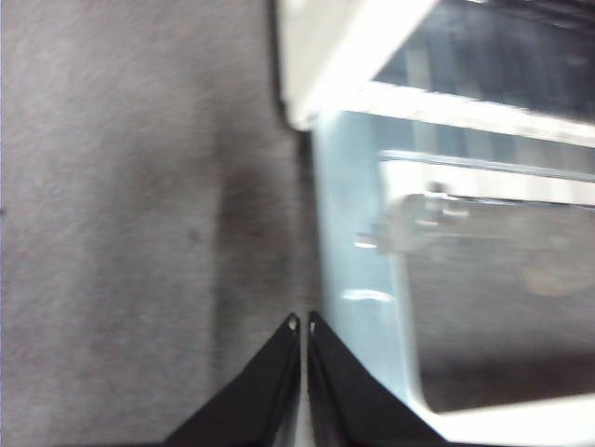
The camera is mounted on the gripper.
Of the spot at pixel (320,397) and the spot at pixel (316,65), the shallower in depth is the spot at pixel (320,397).
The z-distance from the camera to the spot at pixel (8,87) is 7 inches.
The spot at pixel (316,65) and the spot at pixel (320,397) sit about 5 inches from each other.
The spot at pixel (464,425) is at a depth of 7 inches.
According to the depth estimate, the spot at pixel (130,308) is 7 inches from the camera.
